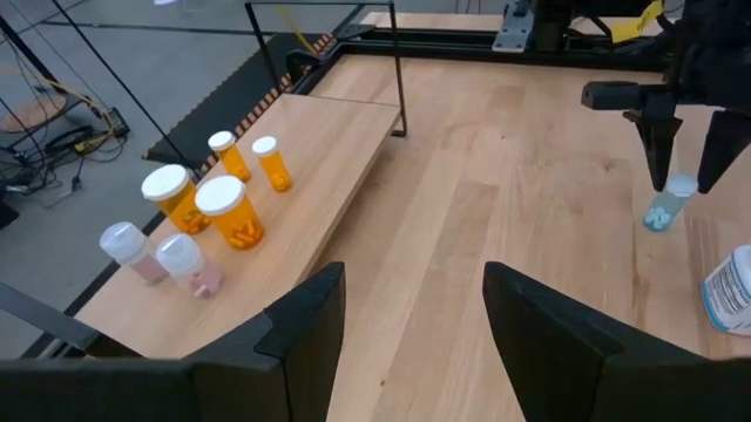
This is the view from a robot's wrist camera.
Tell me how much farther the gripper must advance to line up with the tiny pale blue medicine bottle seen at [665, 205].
Approx. 24.4 cm
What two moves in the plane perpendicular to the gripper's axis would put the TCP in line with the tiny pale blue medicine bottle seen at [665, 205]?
26.3 cm to the right, then 5.9 cm down
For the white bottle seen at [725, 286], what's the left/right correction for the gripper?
26.6 cm to the right
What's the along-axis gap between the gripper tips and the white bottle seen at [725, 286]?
Approx. 16.7 cm
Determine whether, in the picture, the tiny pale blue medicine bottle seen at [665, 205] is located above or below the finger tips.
Above
